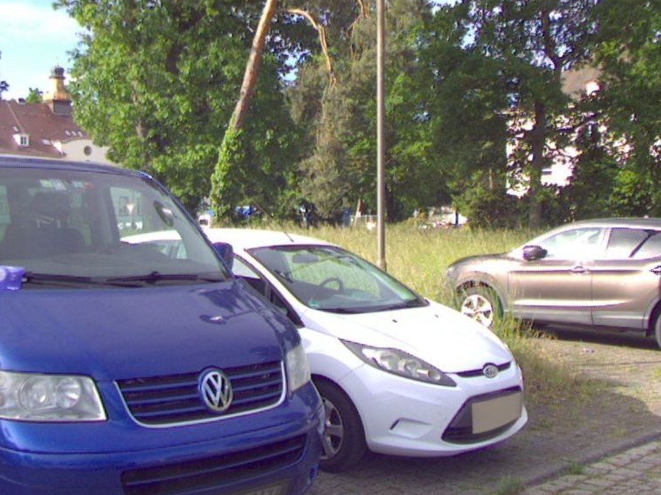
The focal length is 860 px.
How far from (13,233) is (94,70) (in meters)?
33.5

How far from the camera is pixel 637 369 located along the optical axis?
32.2 ft

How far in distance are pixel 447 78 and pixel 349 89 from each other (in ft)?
51.8

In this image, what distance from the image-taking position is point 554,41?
43.5 metres

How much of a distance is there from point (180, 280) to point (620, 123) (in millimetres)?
37522

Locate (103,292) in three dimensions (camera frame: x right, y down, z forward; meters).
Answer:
(-1.02, 0.19, 3.77)

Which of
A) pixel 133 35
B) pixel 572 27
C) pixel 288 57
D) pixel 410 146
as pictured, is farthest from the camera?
pixel 410 146

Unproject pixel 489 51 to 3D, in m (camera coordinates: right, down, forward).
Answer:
(7.10, -8.66, 40.49)

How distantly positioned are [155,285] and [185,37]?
32565mm

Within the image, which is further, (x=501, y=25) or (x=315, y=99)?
(x=501, y=25)

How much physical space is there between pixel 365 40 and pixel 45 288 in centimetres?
3209

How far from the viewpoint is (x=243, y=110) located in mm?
34120

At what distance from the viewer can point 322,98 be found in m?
33.8

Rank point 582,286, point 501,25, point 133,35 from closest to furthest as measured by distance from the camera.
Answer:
point 582,286 → point 133,35 → point 501,25

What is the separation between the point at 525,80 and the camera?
41567mm

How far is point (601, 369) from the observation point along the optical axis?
32.1ft

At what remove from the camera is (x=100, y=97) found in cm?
3516

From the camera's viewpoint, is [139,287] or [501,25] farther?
[501,25]

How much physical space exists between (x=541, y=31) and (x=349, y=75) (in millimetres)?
14083

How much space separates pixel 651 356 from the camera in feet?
34.9

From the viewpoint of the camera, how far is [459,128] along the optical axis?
140 ft

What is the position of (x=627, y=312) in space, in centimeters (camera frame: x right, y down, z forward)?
(360, 76, 1138)

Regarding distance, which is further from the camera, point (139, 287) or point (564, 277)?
point (564, 277)
